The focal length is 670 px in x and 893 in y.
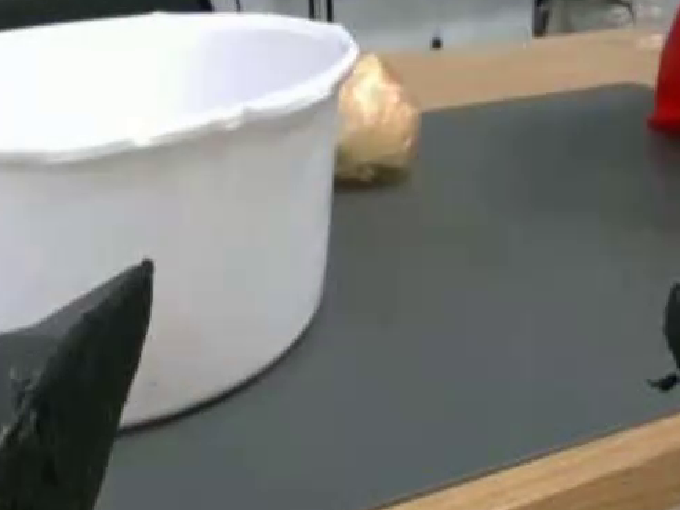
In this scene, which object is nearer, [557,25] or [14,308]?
[14,308]

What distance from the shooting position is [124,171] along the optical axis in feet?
0.733

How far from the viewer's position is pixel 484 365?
295 mm

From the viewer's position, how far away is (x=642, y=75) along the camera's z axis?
727 millimetres

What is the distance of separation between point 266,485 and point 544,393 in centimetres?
12.0

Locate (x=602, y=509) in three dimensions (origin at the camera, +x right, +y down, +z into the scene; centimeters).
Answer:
(10.0, 7.3, 25.1)

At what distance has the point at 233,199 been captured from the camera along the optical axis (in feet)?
0.828

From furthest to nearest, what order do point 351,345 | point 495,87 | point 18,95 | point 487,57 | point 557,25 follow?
point 557,25 > point 487,57 > point 495,87 > point 18,95 > point 351,345

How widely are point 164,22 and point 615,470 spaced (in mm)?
317

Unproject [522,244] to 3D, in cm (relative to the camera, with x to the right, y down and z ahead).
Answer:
(10.5, -0.4, 38.9)

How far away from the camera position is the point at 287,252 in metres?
0.287

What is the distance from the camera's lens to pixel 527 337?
1.028 feet

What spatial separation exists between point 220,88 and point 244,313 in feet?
0.523

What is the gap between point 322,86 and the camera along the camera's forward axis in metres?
0.259

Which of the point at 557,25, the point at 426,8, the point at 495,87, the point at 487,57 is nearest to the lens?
the point at 495,87

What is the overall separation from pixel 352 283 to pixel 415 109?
5.69 inches

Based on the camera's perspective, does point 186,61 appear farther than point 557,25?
No

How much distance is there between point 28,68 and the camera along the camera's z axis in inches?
15.43

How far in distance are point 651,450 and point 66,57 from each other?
1.144ft

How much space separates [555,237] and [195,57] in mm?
230

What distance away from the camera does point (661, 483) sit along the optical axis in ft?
0.845

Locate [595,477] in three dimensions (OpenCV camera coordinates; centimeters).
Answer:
(9.4, 6.2, 24.4)
